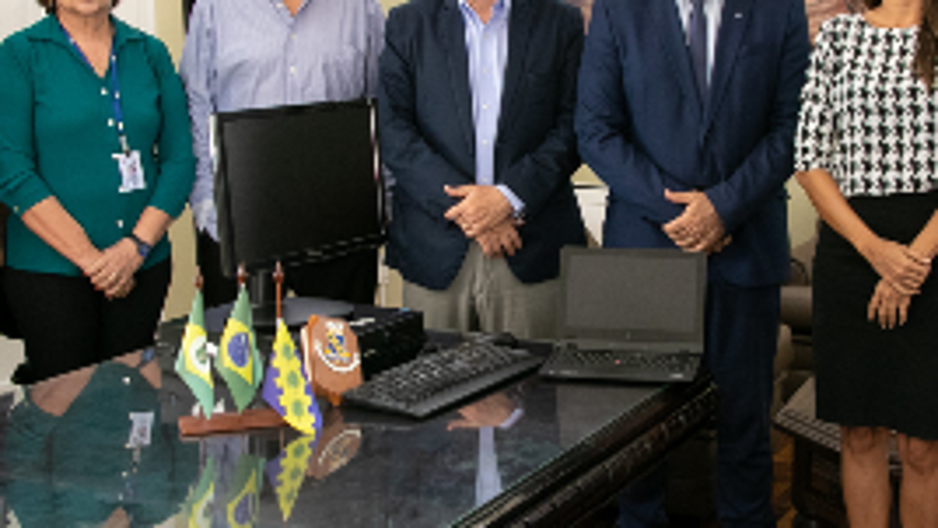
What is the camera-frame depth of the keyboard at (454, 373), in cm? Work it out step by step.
Opposite edges: (344, 399), (540, 359)
Real span across the line of sight ≈ 35.0 cm
Span in pixels = √((540 - 344)² + (399 - 359)²) = 200 px
Focal length ≈ 1430 px
Depth = focal length · real span / span in pixels = 1430 · 35.0 / 200 = 250.2 cm
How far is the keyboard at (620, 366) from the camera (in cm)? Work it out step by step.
Opposite edges: (545, 362), (700, 369)
Real span across the line of sight ≈ 28.6 cm
Span in pixels = √((700 - 545)² + (369 - 362)²) = 155 px
Depth = focal length · real span / span in pixels = 1430 · 28.6 / 155 = 263.9 cm
